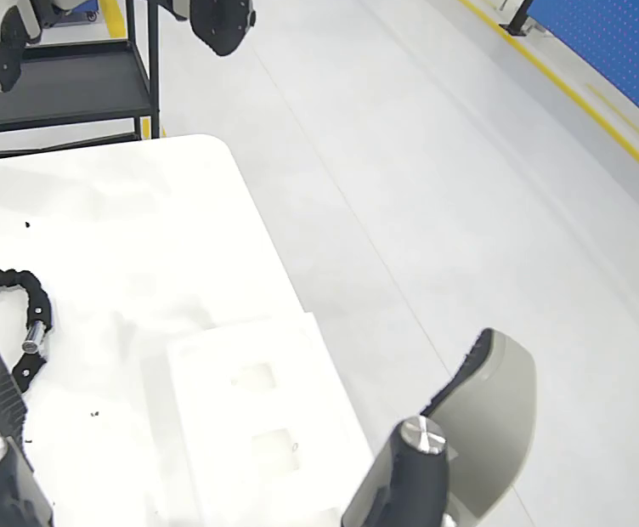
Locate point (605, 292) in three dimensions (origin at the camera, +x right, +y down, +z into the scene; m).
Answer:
(1.065, 0.117, 1.764)

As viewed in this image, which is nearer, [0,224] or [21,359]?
[21,359]

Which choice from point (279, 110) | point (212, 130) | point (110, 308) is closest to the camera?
point (110, 308)

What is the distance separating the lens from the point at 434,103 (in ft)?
7.24

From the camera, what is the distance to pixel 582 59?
2.99 m

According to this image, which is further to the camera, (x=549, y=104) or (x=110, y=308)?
(x=549, y=104)

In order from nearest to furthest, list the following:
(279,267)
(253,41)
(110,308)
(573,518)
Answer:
(110,308), (279,267), (573,518), (253,41)

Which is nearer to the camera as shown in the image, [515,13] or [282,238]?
[282,238]

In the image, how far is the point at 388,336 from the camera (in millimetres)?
1338

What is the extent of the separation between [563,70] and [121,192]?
2997mm

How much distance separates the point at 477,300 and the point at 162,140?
1.21 m

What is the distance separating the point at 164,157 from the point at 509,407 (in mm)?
707

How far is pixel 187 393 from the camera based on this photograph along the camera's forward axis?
0.43m

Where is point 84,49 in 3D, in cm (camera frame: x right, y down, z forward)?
(-67.9, -63.5, 112.9)

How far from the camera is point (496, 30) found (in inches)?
116.26

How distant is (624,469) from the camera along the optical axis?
4.341ft

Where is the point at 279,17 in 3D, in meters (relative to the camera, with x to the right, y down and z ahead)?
(-0.227, -1.306, 2.311)

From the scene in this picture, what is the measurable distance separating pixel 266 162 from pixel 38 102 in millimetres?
842

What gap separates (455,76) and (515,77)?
41.6cm

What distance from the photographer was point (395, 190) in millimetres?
1752

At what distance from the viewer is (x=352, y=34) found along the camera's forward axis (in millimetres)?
2399

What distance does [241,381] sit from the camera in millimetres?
473

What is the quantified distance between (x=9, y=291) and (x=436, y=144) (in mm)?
1872
